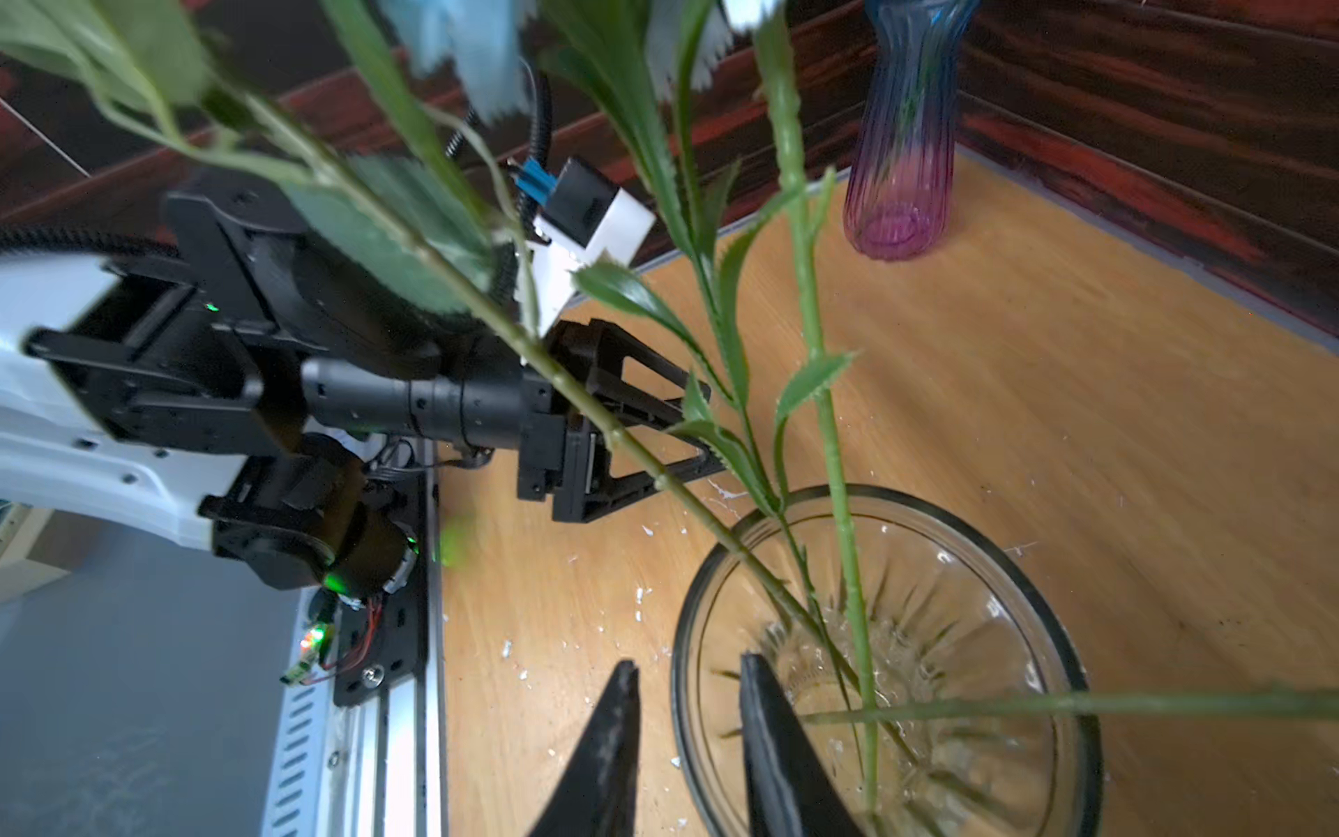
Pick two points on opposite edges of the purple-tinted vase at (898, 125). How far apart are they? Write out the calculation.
Real size ≈ 8.2 cm
Edges: (862, 122), (953, 132)
Apparent size = sqrt((953 - 862)^2 + (132 - 122)^2) = 92 px
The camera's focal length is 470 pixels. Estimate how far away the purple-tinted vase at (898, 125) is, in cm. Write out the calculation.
Depth = focal length * real size / apparent size = 470 * 8.2 / 92 = 41.9 cm
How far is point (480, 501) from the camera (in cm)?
45.4
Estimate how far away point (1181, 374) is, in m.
0.364
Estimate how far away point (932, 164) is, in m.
0.444
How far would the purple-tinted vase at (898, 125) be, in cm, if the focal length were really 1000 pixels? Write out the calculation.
Depth = focal length * real size / apparent size = 1000 * 8.2 / 92 = 89.1 cm
